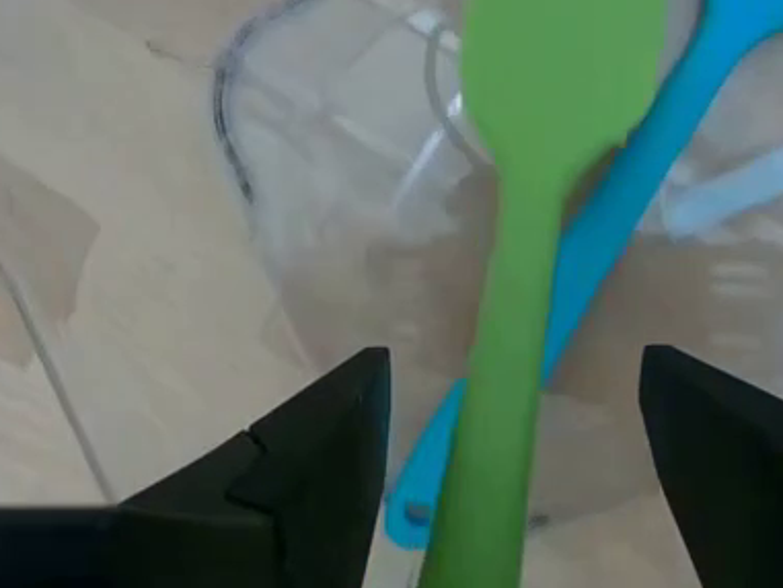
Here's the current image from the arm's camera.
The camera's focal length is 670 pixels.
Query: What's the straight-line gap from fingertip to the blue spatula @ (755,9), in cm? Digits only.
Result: 9.5
